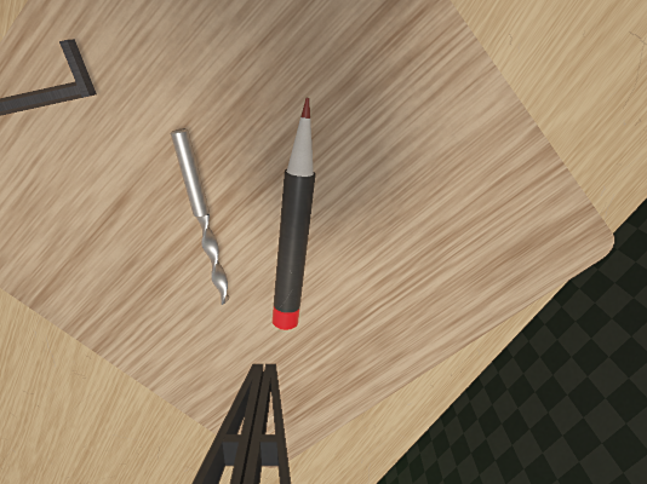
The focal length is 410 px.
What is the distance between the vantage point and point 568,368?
2.057ft

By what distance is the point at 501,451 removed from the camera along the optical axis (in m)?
0.67

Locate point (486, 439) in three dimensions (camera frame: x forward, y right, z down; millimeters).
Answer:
(704, 275, 335)

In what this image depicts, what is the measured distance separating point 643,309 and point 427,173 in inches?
20.53

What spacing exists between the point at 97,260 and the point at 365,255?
0.539ft

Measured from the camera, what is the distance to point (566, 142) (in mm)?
223

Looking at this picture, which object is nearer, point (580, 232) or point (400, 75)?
point (400, 75)

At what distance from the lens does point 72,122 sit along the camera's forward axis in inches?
8.44

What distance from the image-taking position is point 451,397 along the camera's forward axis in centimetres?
30.2

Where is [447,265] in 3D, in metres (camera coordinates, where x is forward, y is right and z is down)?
(0.254, 0.076, 0.014)

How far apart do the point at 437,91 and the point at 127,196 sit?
179mm

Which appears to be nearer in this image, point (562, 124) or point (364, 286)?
point (562, 124)

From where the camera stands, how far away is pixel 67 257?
0.815 ft

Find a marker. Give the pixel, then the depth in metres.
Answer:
[295, 226], 0.224 metres

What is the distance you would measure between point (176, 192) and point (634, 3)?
24.7 cm

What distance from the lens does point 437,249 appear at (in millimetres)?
250

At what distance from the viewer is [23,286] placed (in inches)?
10.11

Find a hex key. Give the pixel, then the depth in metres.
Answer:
[43, 94], 0.202 metres
